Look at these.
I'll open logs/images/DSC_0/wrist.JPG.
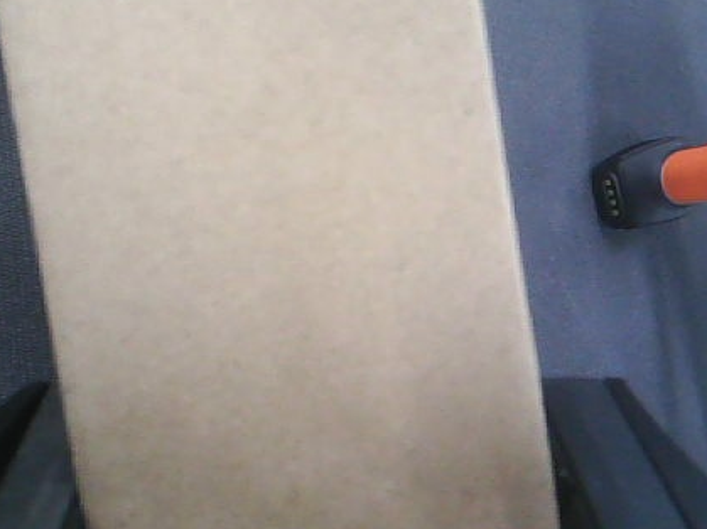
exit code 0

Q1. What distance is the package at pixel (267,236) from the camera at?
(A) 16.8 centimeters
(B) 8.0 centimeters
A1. (B)

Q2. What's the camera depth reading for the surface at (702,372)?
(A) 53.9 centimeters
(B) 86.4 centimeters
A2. (A)

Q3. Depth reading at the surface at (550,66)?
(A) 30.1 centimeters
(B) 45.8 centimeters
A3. (B)

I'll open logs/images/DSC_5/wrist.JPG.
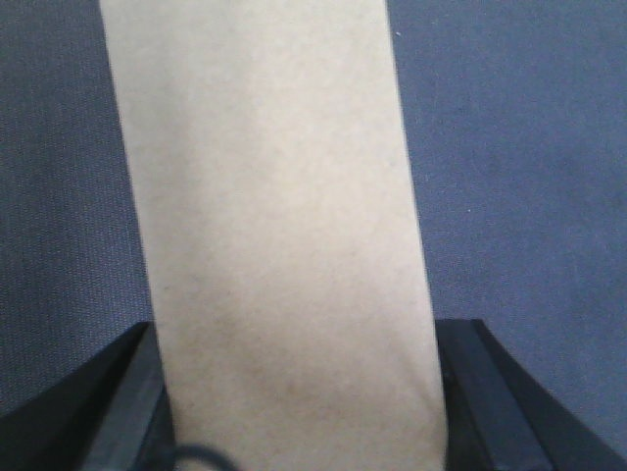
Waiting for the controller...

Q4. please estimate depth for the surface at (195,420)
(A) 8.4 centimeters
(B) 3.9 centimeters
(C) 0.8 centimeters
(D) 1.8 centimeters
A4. (A)

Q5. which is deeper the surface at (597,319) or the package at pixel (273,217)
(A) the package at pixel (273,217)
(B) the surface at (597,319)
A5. (B)

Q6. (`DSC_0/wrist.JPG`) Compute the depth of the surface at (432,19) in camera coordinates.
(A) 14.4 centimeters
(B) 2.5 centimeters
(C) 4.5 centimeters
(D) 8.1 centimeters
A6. (D)

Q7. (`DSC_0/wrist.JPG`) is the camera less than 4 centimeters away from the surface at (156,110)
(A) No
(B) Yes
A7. (A)

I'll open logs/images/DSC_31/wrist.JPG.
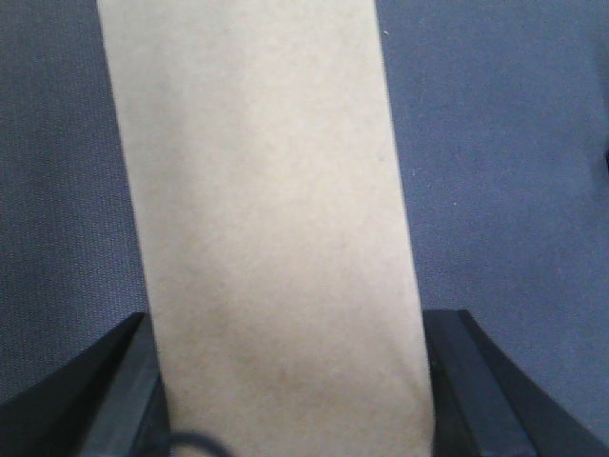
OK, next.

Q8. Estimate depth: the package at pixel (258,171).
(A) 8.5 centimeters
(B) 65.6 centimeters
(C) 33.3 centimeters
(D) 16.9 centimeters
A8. (A)

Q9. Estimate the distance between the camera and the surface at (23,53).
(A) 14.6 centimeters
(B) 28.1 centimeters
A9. (B)

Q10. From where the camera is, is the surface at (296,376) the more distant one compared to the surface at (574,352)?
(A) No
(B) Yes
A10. (A)

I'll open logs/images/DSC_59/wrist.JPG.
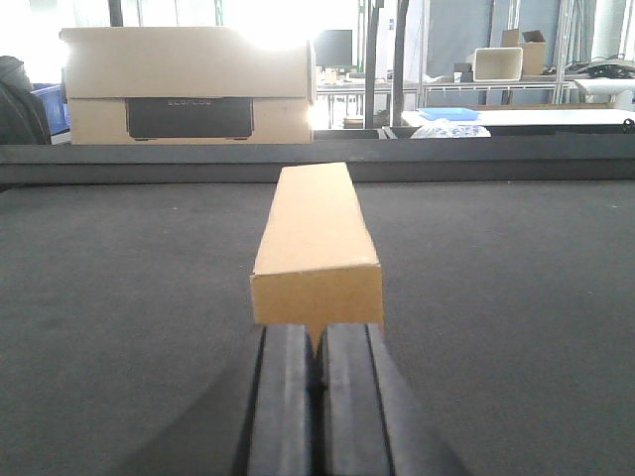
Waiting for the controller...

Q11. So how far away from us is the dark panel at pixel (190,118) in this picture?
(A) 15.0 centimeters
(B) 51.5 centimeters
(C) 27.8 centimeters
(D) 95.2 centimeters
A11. (D)

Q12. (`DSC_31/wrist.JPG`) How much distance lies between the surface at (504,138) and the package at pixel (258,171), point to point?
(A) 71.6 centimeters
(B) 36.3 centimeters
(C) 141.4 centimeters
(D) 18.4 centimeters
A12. (B)

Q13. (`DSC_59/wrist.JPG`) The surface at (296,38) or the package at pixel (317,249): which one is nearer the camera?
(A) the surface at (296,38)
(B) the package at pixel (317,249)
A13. (B)

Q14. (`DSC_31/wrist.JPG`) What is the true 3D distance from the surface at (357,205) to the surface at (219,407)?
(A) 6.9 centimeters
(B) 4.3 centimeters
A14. (B)

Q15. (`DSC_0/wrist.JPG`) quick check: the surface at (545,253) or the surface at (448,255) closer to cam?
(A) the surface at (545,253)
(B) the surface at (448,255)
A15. (B)

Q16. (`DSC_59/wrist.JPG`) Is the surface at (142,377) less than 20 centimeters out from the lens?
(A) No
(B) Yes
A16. (A)

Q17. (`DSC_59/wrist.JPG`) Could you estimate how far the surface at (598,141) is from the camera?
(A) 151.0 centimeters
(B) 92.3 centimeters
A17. (B)

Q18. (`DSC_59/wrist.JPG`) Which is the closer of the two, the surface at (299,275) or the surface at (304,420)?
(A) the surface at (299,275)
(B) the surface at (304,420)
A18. (B)

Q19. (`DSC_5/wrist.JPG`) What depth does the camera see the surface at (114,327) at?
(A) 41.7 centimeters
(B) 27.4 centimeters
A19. (B)

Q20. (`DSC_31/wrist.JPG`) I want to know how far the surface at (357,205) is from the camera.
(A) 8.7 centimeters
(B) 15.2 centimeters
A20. (A)

